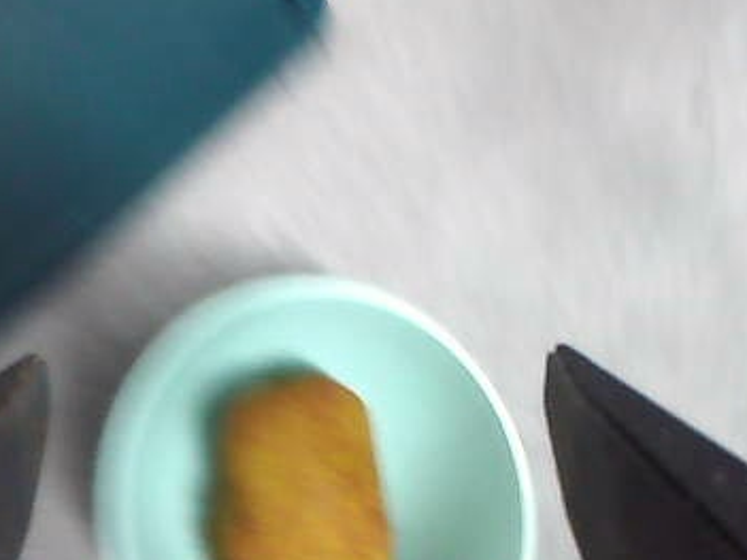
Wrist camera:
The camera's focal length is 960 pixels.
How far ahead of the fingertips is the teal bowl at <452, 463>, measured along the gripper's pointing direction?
15.4 centimetres
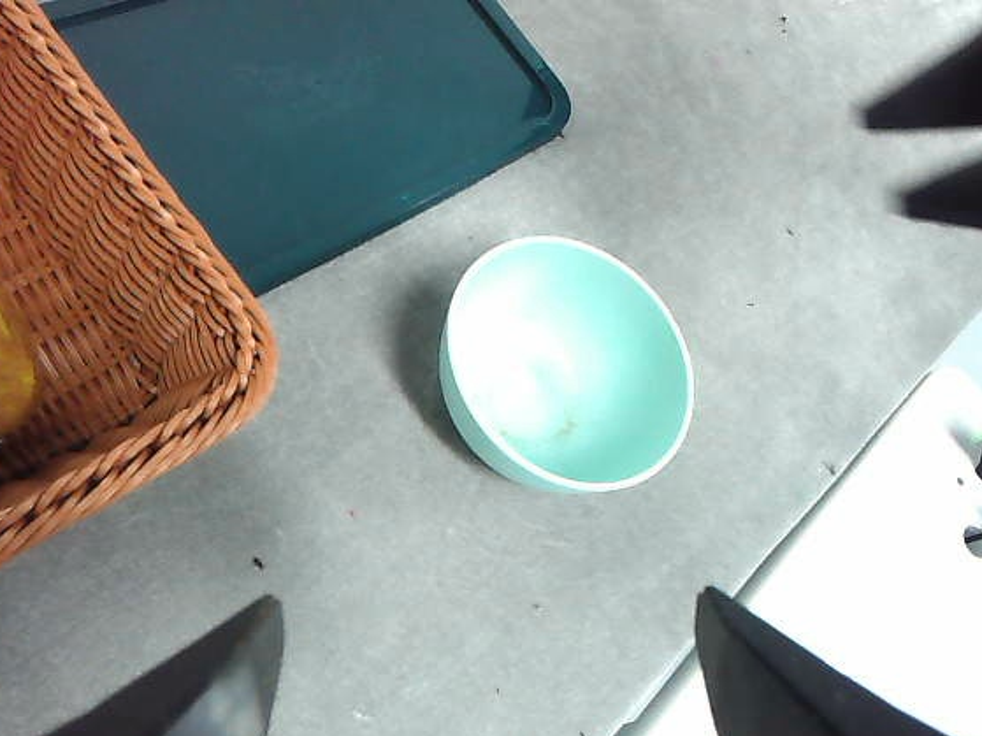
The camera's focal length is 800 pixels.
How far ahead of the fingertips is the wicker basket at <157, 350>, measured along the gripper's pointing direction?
19.7 centimetres
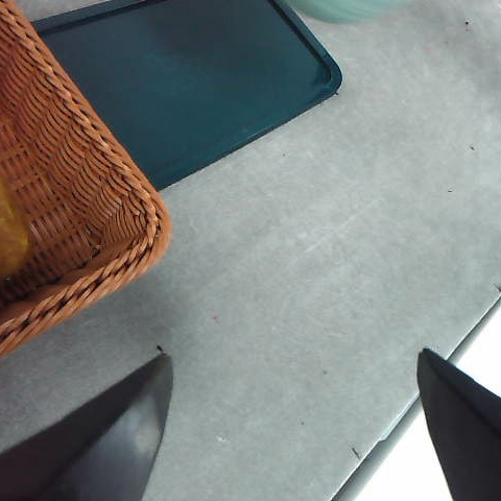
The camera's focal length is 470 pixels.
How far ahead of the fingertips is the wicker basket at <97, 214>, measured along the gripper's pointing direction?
19.6 centimetres
